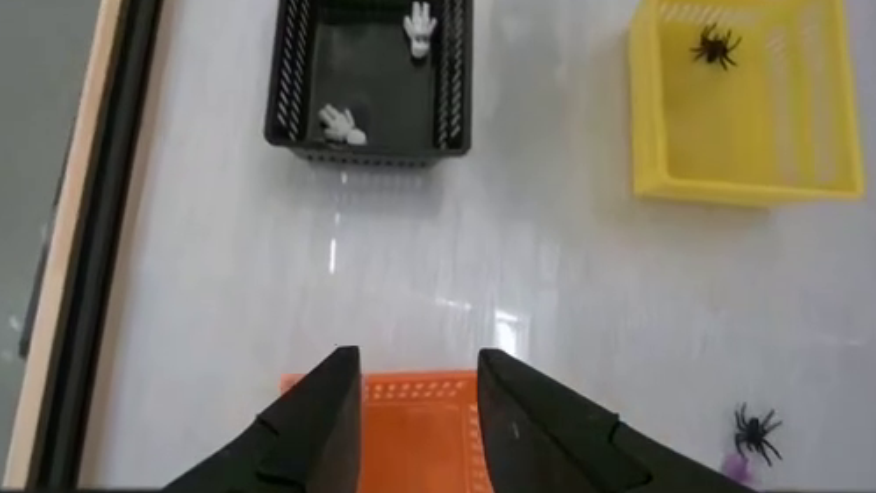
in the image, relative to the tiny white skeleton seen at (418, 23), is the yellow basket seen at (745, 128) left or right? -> right
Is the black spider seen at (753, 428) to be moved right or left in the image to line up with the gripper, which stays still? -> left
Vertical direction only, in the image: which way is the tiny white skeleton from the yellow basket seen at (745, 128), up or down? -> up
